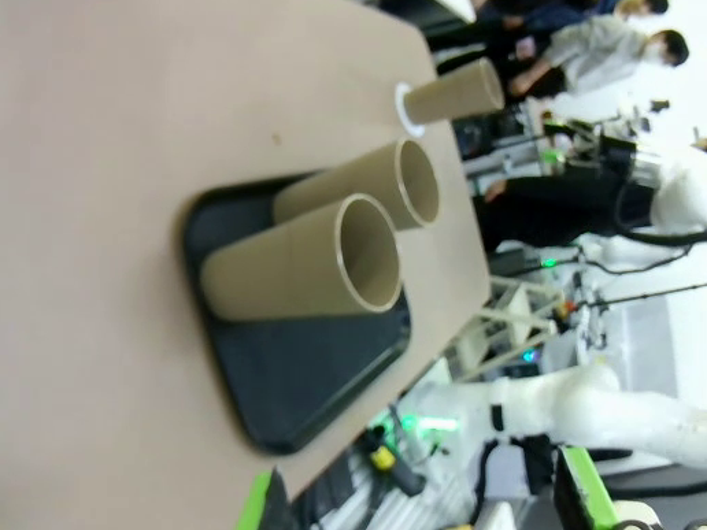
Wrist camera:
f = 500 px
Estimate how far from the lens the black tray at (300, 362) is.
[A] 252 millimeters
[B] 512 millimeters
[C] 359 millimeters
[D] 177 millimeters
B
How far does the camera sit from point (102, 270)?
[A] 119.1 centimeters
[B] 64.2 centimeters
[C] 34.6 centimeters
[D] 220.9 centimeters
C
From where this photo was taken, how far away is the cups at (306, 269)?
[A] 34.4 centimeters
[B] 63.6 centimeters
A
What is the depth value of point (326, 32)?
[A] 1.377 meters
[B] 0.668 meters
B
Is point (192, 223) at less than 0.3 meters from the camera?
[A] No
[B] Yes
A
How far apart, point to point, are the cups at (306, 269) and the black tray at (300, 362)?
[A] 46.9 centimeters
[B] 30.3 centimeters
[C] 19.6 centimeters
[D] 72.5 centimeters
C
